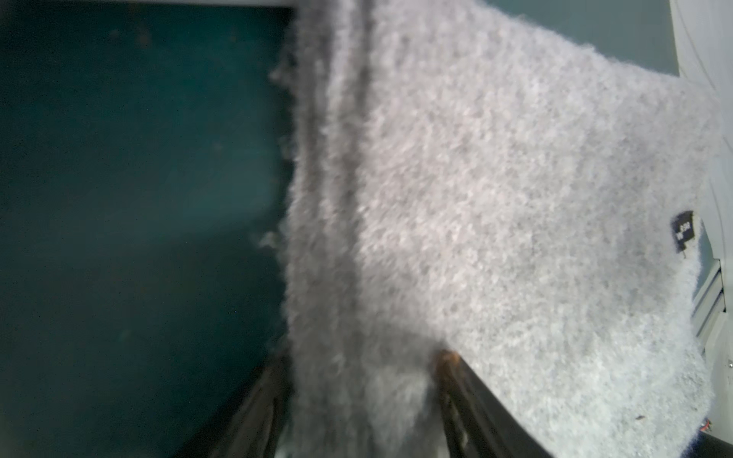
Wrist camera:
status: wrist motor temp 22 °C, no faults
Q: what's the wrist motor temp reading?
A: The wrist motor is at 22 °C.
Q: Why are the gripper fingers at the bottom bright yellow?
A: They aren't yellow, the gripper fingers are dark, close to black.
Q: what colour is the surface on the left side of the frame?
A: dark teal green
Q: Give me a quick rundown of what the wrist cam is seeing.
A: A fuzzy, light-coloured piece of fabric fills much of the view, lying against a dark green-blue surface. Two dark gripper fingers reach in from the bottom edge. The near part of the picture is blurry, and there's a small black-and-white patterned tag over at the right.
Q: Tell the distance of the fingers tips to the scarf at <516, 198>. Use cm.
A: 8.4 cm.
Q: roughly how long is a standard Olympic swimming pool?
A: An Olympic swimming pool is 50 metres long.
